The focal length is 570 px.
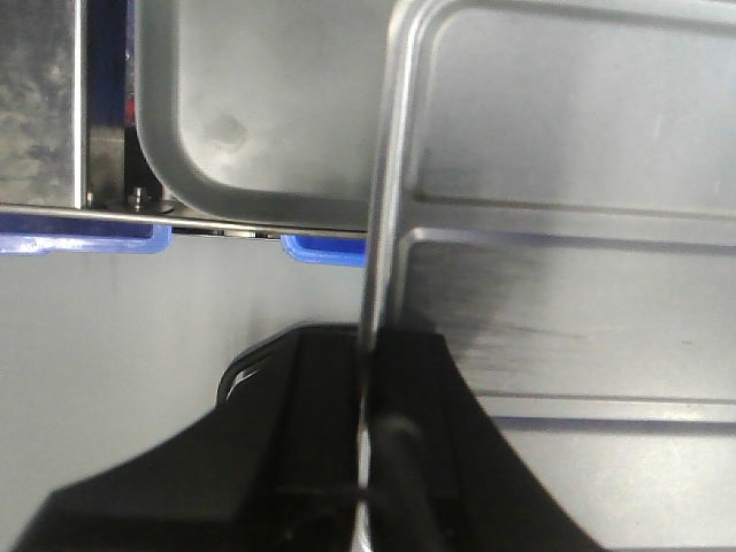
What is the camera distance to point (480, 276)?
13.1 cm

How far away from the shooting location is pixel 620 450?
14.6 centimetres

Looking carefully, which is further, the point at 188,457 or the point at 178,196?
the point at 178,196

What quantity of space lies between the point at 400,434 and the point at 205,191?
0.496ft

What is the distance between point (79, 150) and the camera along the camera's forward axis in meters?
0.20

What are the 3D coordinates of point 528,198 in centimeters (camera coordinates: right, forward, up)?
(3.8, 12.7, 1.1)

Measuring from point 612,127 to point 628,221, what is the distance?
0.02 m

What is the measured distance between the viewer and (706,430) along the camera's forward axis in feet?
0.48

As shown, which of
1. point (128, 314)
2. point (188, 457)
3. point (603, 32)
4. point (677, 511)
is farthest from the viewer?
point (128, 314)

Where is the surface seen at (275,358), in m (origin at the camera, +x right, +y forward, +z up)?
(-0.014, 0.103, -0.020)

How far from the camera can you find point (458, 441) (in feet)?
0.26

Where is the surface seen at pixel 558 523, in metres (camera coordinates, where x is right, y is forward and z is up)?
(0.023, 0.064, -0.031)

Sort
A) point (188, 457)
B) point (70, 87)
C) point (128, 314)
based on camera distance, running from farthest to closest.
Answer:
point (128, 314) → point (70, 87) → point (188, 457)

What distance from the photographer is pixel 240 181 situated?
8.49 inches

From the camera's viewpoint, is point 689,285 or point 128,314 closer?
point 689,285

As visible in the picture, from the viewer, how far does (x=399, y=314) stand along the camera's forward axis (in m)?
0.13

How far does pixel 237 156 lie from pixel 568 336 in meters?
0.13

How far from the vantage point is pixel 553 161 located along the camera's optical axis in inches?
4.97

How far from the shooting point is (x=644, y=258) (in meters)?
0.13

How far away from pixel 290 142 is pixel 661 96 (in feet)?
0.42

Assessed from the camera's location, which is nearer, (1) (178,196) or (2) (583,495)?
(2) (583,495)

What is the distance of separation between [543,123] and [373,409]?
2.88 inches

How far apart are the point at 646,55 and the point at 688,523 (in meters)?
0.12
